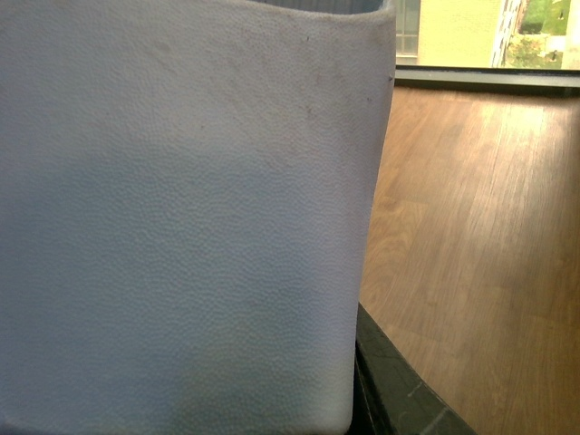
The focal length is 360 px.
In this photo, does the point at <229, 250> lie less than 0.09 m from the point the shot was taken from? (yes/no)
yes
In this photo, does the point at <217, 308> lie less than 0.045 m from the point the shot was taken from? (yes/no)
no
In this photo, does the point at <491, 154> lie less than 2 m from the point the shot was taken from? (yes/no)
yes
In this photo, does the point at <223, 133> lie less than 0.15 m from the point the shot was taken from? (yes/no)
yes
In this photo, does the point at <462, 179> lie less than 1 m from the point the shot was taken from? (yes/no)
yes
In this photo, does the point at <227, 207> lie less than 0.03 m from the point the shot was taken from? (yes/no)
no
